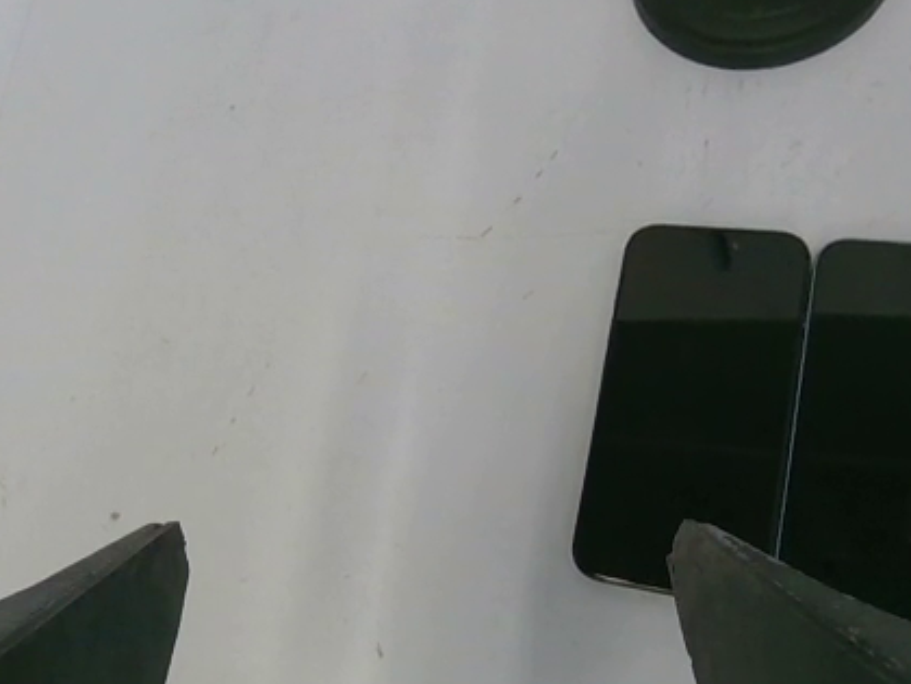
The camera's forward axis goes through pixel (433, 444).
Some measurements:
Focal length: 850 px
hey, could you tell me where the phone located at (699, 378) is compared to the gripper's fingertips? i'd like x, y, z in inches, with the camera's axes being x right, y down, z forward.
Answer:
(4.1, -1.7, 6.9)
